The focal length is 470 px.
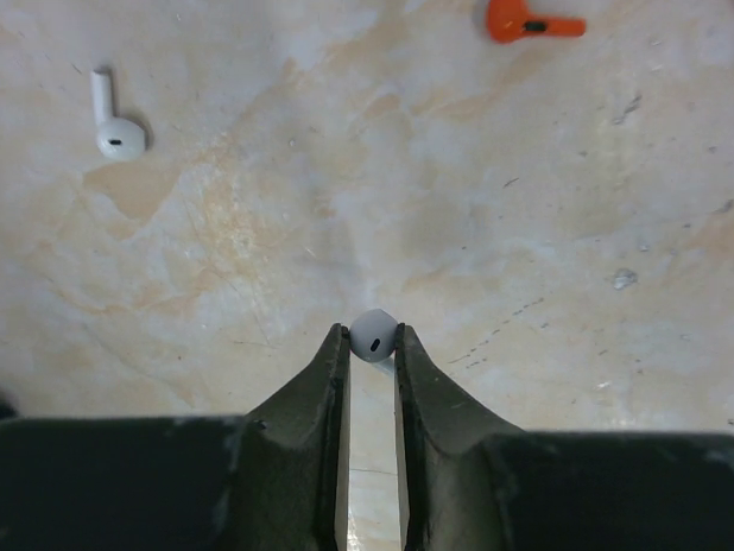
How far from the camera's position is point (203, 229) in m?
0.19

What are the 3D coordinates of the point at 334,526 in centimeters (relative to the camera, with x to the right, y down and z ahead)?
(-0.5, 4.0, 7.4)

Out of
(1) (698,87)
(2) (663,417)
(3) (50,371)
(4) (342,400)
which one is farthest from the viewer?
(3) (50,371)

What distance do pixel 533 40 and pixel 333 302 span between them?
123 millimetres

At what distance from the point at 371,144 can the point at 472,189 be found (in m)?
0.04

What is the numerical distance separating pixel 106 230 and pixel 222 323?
0.204ft

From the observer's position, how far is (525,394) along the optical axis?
8.16 inches

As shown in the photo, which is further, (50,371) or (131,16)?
(50,371)

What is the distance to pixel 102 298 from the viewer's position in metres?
0.21

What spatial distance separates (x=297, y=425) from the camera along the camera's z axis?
0.245 ft

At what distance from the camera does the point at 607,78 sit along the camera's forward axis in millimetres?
157

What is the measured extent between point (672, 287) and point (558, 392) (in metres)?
0.06

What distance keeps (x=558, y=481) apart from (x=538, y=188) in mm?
158

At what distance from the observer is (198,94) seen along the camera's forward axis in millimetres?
172

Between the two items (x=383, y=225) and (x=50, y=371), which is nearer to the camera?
(x=383, y=225)

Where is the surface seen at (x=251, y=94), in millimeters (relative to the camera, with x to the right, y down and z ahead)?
(-42, -66, 171)

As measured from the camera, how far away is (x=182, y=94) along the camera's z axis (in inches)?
6.81

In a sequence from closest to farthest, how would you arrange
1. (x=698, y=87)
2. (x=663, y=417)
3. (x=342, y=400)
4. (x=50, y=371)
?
(x=342, y=400)
(x=698, y=87)
(x=663, y=417)
(x=50, y=371)

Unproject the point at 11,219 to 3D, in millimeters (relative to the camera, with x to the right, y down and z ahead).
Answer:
(-153, -24, 199)

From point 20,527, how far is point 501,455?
33 mm

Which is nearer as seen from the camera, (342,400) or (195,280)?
(342,400)

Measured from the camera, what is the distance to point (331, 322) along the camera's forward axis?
0.20 meters

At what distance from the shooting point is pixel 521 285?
0.19 m
